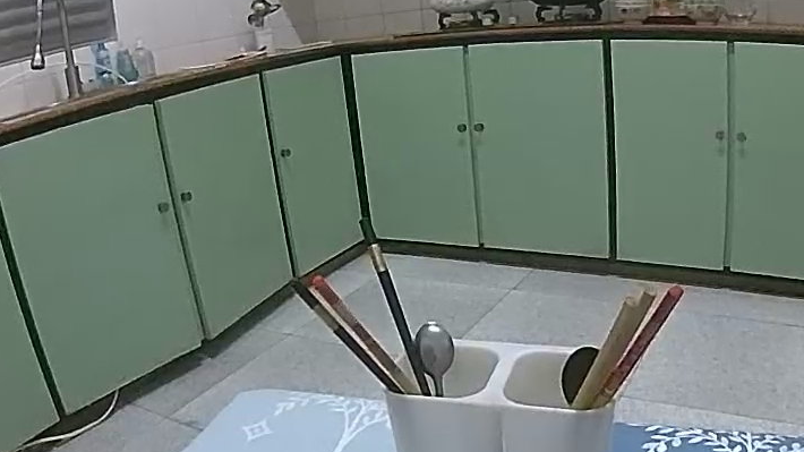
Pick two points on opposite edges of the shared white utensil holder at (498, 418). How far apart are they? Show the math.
True span ≈ 14.0 cm
Opposite edges: (393, 432), (608, 451)
Apparent span = √((608 - 393)² + (451 - 432)²) = 216 px
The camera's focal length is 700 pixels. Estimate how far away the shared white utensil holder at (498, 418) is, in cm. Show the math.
Depth = focal length × true span / apparent span = 700 × 14.0 / 216 = 45.4 cm
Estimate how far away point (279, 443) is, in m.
0.60
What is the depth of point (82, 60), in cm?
196.1
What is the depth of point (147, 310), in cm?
171.4
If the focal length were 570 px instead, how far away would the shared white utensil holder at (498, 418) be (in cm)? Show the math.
Depth = focal length × true span / apparent span = 570 × 14.0 / 216 = 36.9 cm
